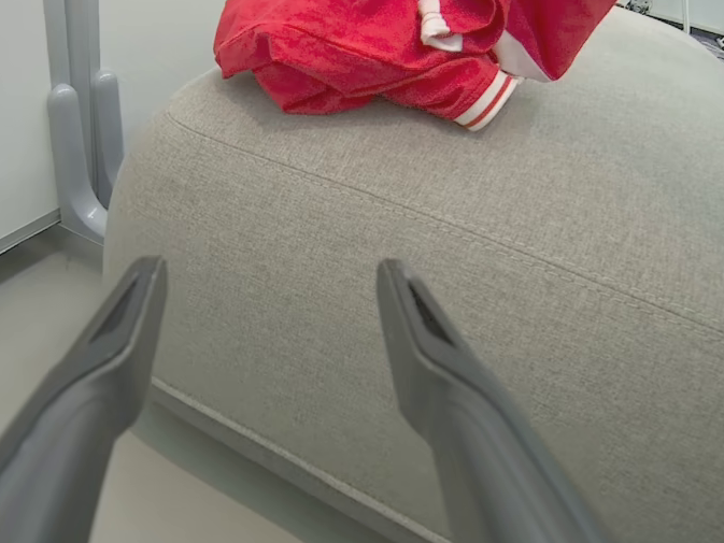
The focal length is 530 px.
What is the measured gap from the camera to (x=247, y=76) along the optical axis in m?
0.365

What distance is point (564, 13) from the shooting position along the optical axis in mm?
341

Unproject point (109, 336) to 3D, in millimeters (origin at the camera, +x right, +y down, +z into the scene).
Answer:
(-41, 11, 80)

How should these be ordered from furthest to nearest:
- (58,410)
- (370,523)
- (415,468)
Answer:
(370,523)
(415,468)
(58,410)

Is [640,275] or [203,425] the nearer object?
[640,275]

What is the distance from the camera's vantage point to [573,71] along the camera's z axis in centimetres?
47.5

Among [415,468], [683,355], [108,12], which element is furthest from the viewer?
[108,12]

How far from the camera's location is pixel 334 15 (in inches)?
11.94

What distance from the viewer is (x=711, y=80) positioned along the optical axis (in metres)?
0.586

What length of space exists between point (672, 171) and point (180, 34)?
24.95 inches

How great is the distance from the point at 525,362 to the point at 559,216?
0.083 m

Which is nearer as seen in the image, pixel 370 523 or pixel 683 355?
pixel 683 355

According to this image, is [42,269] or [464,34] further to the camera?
[42,269]

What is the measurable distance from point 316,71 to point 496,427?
273mm

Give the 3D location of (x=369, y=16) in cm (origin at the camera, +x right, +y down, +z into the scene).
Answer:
(0.5, -15.5, 31.6)

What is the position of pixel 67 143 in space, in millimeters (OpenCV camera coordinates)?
(-348, -153, 565)

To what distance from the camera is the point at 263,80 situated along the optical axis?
331 millimetres

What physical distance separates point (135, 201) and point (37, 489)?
12.80 inches

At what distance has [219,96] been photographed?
352mm

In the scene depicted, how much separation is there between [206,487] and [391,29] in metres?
0.413

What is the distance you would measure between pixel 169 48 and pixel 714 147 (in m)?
0.636

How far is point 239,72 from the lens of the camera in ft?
1.104

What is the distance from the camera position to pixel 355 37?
1.014 ft
